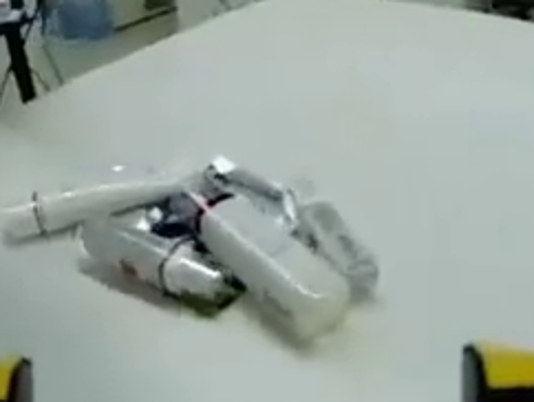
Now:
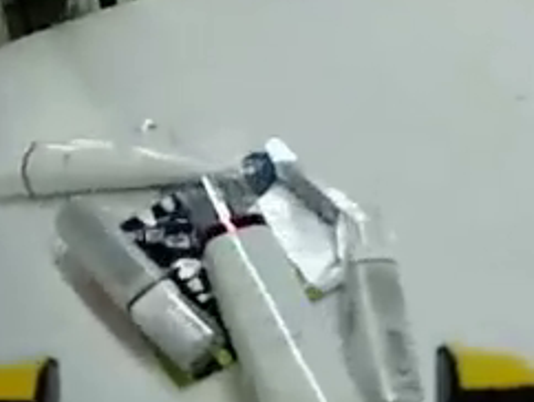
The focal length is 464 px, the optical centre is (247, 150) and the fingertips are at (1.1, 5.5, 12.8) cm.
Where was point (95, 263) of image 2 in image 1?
[124, 253]
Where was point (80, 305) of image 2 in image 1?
[113, 292]
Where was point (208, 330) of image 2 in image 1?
[219, 272]
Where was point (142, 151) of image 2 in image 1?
[125, 183]
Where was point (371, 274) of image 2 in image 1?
[316, 212]
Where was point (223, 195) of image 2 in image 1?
[199, 190]
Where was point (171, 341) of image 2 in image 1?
[198, 283]
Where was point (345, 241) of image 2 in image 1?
[291, 204]
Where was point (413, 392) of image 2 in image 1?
[368, 265]
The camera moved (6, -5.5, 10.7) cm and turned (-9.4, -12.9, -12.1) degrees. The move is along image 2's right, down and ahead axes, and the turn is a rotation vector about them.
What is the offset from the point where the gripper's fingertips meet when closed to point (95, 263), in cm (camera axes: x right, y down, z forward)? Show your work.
Match in image 1: (124, 253)
Lens distortion: significant, but it mostly cancels in the depth
Without the rotation = (124, 253) rotated by (9.4, 12.9, 12.1) degrees = (222, 158)
Parallax in x = 222 - 95 = 127 px
Pixels from centre = 222 - 247 = -25 px
Depth = (focal length * move right - pixels from centre * move ahead) / parallax = (464 * 6 - (-25) * 10.7) / 127 = (2784 - (-267.5)) / 127 = 3051.5 / 127 = 24.0 cm
Right of the camera ≈ -8.3 cm
Down from the camera ≈ 6.3 cm
From the fingertips = (right, down, depth) - fingertips = (-8.3, 6.3, 24.0) - (1.1, 5.5, 12.8) = (-9.4, 0.8, 11.2) cm
Would closing now pinch that exact spot? no
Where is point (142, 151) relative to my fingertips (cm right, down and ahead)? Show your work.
Match in image 1: (125, 183)
Lens distortion: small
Without the rotation = (125, 183) rotated by (9.4, 12.9, 12.1) degrees = (235, 92)
Parallax in x = 235 - 142 = 93 px
Pixels from centre = 235 - 247 = -12 px
Depth = (focal length * move right - pixels from centre * move ahead) / parallax = (464 * 6 - (-12) * 10.7) / 93 = (2784 - (-128.4)) / 93 = 2912.4 / 93 = 31.3 cm
Right of the camera = (x - centre x) * depth / focal length = (142 - 247) * 31.3 / 464 = -7.1 cm
Down from the camera = (y - centre y) * depth / focal length = (151 - 150) * 31.3 / 464 = 0.1 cm
From the fingertips = (right, down, depth) - fingertips = (-7.1, 0.1, 31.3) - (1.1, 5.5, 12.8) = (-8.2, -5.4, 18.5) cm
Would closing now pinch that exact spot? no
